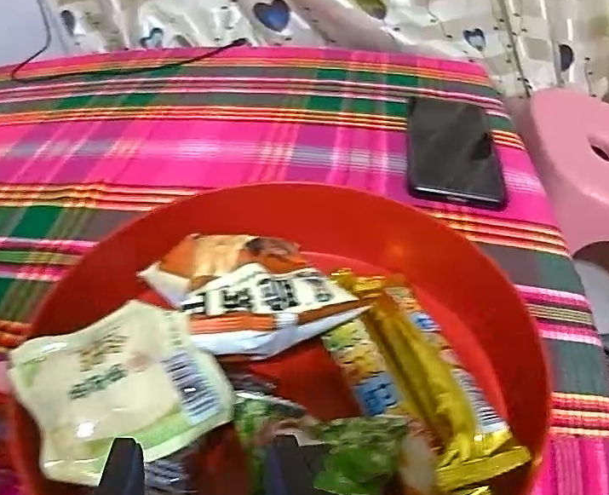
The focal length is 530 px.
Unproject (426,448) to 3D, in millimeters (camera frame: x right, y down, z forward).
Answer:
(49, 74, 186)

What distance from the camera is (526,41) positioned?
0.663m

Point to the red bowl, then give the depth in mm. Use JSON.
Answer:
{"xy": [502, 283], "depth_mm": 226}

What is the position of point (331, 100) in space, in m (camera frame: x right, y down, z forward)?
(0.029, -0.140, 0.491)

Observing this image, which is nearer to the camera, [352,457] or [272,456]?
[272,456]

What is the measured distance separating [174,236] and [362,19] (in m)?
0.465

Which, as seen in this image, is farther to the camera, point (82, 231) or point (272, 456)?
point (82, 231)

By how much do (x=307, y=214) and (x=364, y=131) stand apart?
185 millimetres

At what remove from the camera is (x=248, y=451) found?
0.593ft

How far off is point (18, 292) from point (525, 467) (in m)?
0.292

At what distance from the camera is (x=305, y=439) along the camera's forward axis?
175 millimetres

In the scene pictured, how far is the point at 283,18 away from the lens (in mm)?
663

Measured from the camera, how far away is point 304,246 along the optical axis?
0.978 feet

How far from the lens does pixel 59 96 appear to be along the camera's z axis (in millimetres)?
527

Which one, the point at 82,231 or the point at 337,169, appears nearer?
the point at 82,231

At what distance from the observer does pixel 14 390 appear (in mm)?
173

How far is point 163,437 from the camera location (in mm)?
171

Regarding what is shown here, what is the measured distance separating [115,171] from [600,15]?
0.666 m
